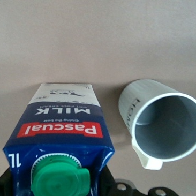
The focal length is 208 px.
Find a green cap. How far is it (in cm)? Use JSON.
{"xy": [59, 182], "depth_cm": 11.7}
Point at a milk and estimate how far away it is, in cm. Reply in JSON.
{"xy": [58, 142], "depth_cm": 12.4}
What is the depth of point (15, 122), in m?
0.335
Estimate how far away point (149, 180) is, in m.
0.358
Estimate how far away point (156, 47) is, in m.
0.298
